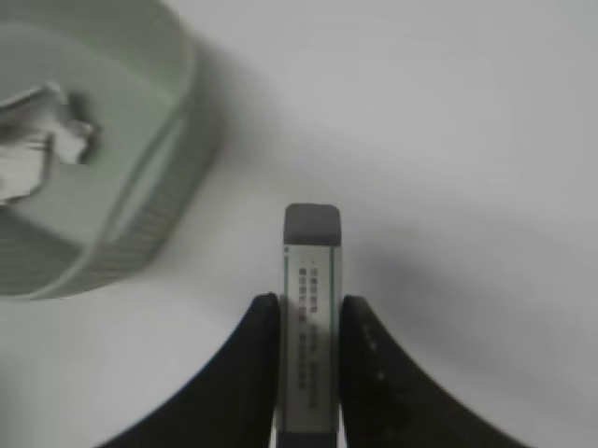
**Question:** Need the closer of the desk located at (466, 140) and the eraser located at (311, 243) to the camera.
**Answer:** The eraser.

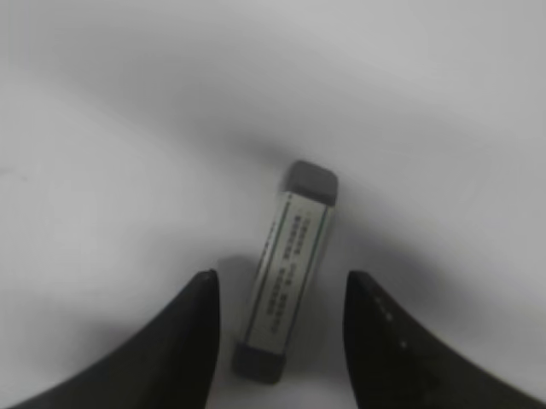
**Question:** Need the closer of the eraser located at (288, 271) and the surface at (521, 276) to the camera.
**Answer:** The eraser located at (288, 271).

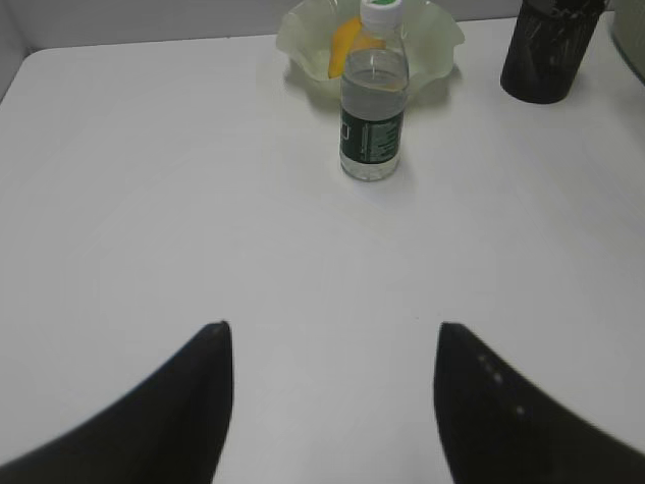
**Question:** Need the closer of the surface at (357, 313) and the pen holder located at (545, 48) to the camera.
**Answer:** The surface at (357, 313).

